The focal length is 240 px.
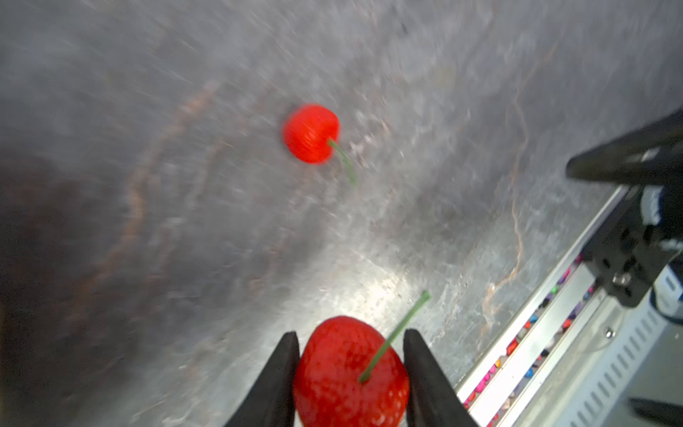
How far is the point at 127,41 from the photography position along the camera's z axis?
6.89 inches

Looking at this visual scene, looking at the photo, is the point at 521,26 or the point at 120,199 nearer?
the point at 120,199

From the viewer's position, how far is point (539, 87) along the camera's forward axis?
0.230 m

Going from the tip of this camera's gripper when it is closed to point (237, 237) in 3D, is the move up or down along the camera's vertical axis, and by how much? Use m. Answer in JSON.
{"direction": "up", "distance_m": 0.032}

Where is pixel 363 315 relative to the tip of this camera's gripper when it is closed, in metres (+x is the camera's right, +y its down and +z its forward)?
(0.016, 0.028, 0.098)

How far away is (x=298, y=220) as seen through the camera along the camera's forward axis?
0.615ft

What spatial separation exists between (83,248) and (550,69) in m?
0.415

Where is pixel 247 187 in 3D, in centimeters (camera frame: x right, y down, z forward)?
(-7.4, -1.6, 18.3)

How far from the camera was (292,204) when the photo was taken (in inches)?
7.38

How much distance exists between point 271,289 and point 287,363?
0.111m

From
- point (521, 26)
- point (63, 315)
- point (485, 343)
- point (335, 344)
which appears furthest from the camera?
point (521, 26)

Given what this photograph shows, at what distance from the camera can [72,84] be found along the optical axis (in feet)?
0.551

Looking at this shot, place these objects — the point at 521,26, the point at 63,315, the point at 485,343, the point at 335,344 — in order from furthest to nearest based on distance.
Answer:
the point at 521,26, the point at 485,343, the point at 63,315, the point at 335,344

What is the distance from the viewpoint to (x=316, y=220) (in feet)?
0.622

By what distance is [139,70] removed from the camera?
17.5cm

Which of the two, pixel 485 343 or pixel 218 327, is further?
pixel 485 343

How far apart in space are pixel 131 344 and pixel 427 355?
0.199 meters

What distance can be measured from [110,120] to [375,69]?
203 millimetres

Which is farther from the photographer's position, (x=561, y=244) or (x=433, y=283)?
(x=561, y=244)

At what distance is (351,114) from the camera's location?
199 millimetres

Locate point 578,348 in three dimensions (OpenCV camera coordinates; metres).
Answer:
(0.220, 0.122, 0.224)

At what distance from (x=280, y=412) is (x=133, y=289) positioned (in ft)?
0.527

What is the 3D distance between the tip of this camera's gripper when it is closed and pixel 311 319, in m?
0.099

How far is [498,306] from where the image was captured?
21.1 centimetres

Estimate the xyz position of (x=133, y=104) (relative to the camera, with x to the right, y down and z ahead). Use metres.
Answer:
(-0.153, -0.072, 0.173)

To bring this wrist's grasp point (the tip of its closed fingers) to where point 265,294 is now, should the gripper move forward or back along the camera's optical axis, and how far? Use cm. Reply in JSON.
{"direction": "forward", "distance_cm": 8.7}

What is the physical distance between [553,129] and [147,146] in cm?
34.9
